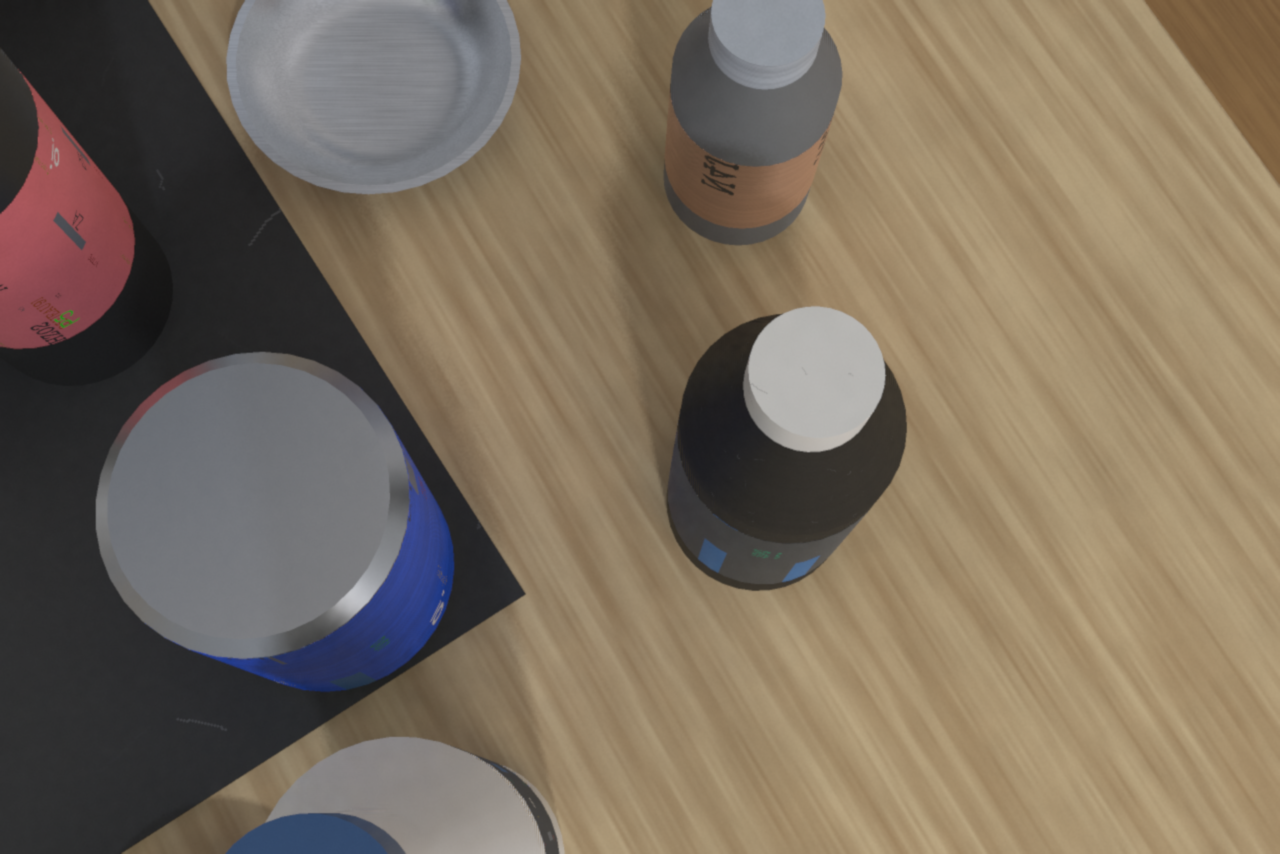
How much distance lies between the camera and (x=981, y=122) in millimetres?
498

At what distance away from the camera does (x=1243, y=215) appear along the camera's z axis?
49.1cm

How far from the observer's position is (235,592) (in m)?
0.344

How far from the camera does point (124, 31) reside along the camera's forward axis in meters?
0.499

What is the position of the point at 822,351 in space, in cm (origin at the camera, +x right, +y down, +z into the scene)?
(4.0, -1.7, 32.7)

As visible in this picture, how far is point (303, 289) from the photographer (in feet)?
1.569

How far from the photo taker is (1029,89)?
50.1 cm

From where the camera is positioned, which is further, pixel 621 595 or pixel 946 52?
pixel 946 52

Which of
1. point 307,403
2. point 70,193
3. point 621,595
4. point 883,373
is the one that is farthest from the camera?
point 621,595

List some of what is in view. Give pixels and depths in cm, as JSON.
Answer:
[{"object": "bottle", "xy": [749, 116], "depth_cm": 40.7}, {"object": "bowl", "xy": [372, 86], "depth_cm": 49.3}]

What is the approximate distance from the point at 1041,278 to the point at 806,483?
0.577 ft

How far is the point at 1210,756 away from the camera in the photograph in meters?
0.448

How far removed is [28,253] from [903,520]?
26.3 cm

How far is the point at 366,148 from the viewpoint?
0.487 metres

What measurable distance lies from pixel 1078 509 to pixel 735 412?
6.63 inches

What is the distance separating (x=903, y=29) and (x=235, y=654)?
0.308m

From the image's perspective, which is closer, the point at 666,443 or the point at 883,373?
the point at 883,373

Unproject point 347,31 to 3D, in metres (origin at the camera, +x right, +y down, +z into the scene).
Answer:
(-0.098, -0.132, 0.498)
